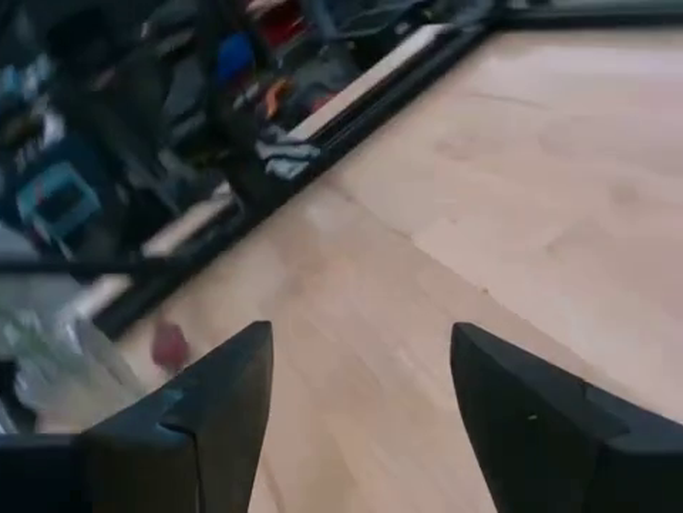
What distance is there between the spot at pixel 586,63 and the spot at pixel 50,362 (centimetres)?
I get 55.7 cm.

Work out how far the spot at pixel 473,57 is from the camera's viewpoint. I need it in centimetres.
It's roughly 58.1 cm from the lens.

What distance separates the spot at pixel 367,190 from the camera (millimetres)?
That's 489 mm.

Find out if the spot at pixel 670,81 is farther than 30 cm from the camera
Yes

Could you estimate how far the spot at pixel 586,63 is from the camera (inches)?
It's 17.6 in away.

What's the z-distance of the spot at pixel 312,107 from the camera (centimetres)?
The depth is 175.8 cm.

